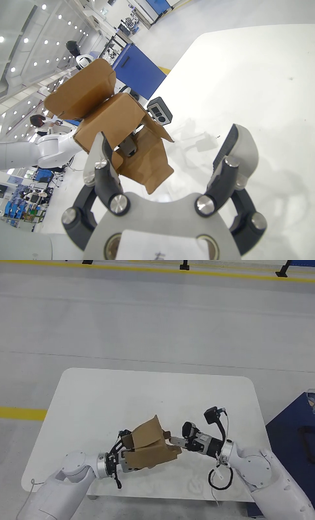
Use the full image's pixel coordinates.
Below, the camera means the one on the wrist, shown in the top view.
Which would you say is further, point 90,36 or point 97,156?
point 90,36

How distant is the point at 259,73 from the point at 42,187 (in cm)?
655.8

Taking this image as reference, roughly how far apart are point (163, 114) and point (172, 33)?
12.713 feet

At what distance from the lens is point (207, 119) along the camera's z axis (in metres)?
0.361

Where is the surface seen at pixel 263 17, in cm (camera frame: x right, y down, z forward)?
(116.5, -124.5, 127.3)

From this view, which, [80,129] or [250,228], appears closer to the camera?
[250,228]

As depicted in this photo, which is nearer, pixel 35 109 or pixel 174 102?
pixel 174 102

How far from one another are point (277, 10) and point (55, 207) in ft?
20.523

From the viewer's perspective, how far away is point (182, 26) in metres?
2.926

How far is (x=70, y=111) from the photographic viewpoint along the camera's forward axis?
12.7cm

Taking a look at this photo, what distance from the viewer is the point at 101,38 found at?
16.943ft

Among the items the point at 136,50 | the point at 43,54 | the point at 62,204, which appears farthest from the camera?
the point at 43,54

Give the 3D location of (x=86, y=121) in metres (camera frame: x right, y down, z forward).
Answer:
(-0.097, -0.004, 0.147)

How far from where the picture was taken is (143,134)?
0.209 metres

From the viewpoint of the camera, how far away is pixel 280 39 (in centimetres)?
31.4

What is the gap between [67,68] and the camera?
530.3 centimetres

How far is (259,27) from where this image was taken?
0.384 meters

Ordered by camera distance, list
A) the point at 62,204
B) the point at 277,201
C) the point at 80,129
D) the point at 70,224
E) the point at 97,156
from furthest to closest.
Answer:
the point at 62,204, the point at 277,201, the point at 80,129, the point at 97,156, the point at 70,224

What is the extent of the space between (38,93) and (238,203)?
740.8 centimetres

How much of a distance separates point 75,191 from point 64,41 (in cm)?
608.0

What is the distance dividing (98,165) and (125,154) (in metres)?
0.106

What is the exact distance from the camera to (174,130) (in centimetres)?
43.6

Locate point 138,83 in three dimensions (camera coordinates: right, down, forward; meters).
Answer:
(-0.289, -0.504, 1.465)
